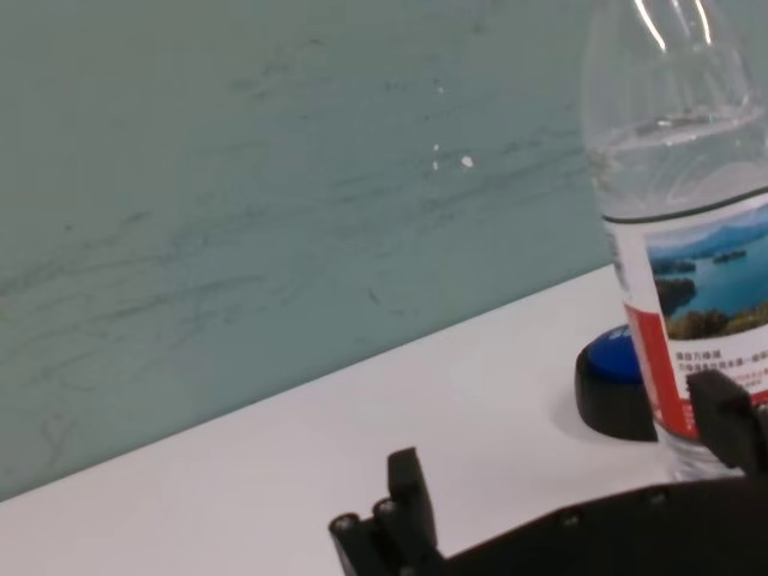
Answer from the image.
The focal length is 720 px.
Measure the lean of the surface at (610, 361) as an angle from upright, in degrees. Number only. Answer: 75
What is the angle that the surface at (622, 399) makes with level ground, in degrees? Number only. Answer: 83
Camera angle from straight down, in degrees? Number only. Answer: 75
